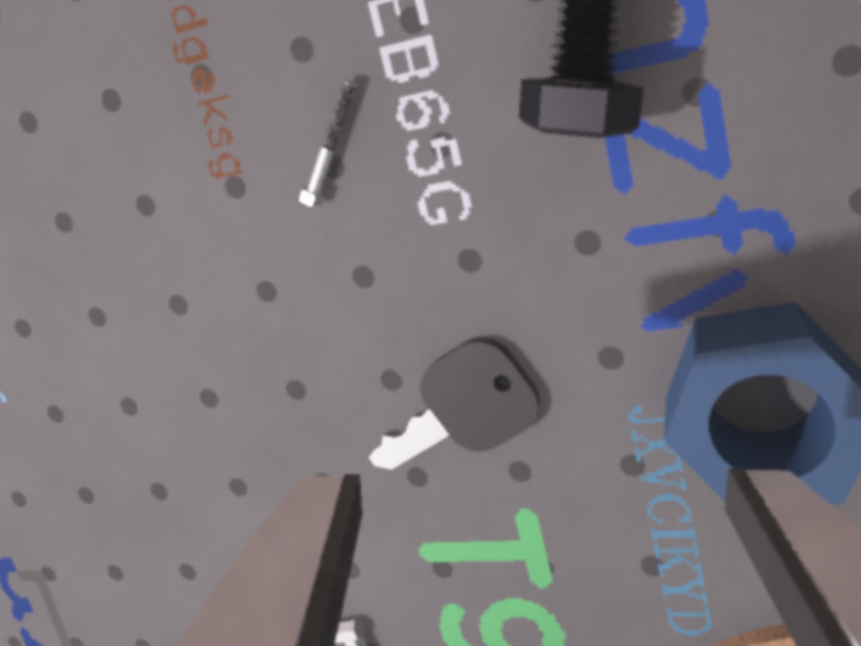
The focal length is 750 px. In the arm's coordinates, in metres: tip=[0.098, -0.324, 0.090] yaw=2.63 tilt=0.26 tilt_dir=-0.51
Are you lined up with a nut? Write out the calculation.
Nut: pixel (796, 446)
Spot straight below the gripper: (580, 358)
Gap right in the image ~ 0.042 m
Gap up in the image ~ -0.010 m
Image right, in the arm's axes = (cos(yaw), sin(yaw)) = (cos(2.63), sin(2.63)) = (-0.872, 0.490)
Image up, in the arm's axes = (-sin(yaw), cos(yaw)) = (-0.490, -0.872)
Move = gap right * image right + gap up * image up = 0.042 * (-0.872, 0.490) + (-0.010) * (-0.490, -0.872) = (-0.032, 0.029) m
New position = tip + move = (0.098, -0.324) + (-0.032, 0.029) = (0.066, -0.295) m
Distance to move = sqrt((-0.032)**2 + 0.029**2) = 0.043 m
Lined up (within 0.02 m)? 0.043 >= 0.02, so no
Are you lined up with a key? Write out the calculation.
Key: pixel (467, 402)
Spot straight below the gripper: (580, 358)
Gap right in the image ~ -0.023 m
Gap up in the image ~ -0.012 m
Image right, in the arm's axes = (cos(yaw), sin(yaw)) = (cos(2.63), sin(2.63)) = (-0.872, 0.490)
Image up, in the arm's axes = (-sin(yaw), cos(yaw)) = (-0.490, -0.872)
Move = gap right * image right + gap up * image up = -0.023 * (-0.872, 0.490) + (-0.012) * (-0.490, -0.872) = (0.026, -0.001) m
New position = tip + move = (0.098, -0.324) + (0.026, -0.001) = (0.124, -0.325) m
Distance to move = sqrt(0.026**2 + (-0.001)**2) = 0.026 m
Lined up (within 0.02 m)? 0.026 >= 0.02, so no
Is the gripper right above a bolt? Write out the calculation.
Bolt: pixel (328, 146)
Spot straight below the gripper: (580, 358)
Gap right in the image ~ -0.052 m
Gap up in the image ~ 0.043 m
Image right, in the arm's axes = (cos(yaw), sin(yaw)) = (cos(2.63), sin(2.63)) = (-0.872, 0.490)
Image up, in the arm's axes = (-sin(yaw), cos(yaw)) = (-0.490, -0.872)
Move = gap right * image right + gap up * image up = -0.052 * (-0.872, 0.490) + 0.043 * (-0.490, -0.872) = (0.024, -0.063) m
New position = tip + move = (0.098, -0.324) + (0.024, -0.063) = (0.122, -0.387) m
Distance to move = sqrt(0.024**2 + (-0.063)**2) = 0.067 m
Lined up (within 0.02 m)? 0.067 >= 0.02, so no
